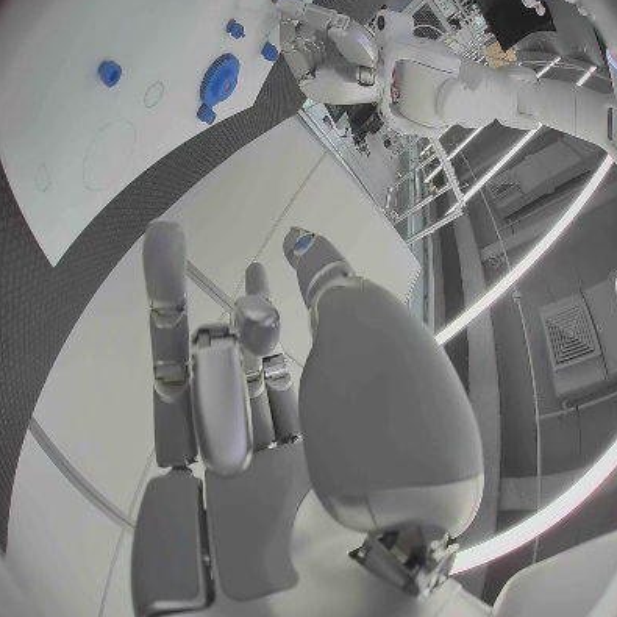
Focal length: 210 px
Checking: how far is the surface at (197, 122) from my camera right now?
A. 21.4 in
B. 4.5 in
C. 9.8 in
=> C
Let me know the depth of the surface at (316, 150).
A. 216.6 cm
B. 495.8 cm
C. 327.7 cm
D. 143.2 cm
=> D
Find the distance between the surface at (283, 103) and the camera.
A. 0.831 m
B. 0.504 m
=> B
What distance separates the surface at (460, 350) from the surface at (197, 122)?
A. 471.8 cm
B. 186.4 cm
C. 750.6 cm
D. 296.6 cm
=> D
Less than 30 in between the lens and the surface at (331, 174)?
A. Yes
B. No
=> B
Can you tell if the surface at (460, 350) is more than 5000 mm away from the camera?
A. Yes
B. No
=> B
